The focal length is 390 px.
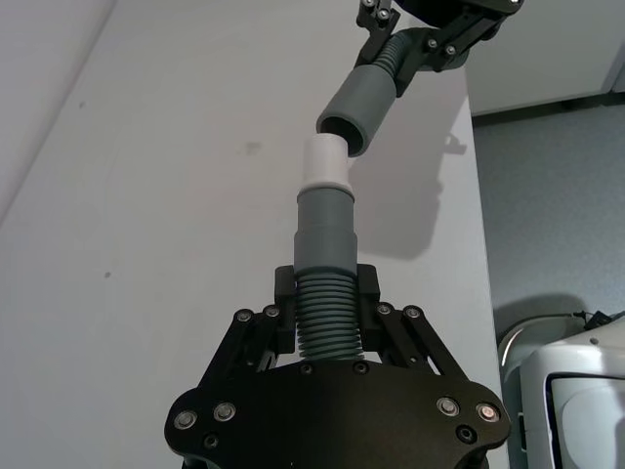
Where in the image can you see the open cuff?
[354, 106]

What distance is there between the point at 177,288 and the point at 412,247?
0.195 metres

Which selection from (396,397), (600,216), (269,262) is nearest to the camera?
(396,397)

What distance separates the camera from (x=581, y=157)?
3.776 feet

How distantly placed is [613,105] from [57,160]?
1561mm

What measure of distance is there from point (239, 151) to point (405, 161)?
0.169 m

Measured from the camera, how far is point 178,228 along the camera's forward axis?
35.1 cm

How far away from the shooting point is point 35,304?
0.322 meters

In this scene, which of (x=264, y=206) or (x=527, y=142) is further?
(x=527, y=142)

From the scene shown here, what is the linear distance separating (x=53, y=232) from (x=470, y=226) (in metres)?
0.383

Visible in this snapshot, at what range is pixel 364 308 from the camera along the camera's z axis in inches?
5.75

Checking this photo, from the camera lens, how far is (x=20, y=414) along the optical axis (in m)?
0.270

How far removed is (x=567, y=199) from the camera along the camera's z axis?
1078 millimetres

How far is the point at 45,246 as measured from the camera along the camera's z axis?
0.357 metres

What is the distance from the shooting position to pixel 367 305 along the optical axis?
14.7 centimetres

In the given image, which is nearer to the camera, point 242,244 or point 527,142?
point 242,244

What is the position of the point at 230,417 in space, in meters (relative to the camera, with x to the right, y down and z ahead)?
(-0.020, 0.045, 0.094)

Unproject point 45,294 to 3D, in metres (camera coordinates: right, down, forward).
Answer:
(-0.228, 0.050, 0.326)
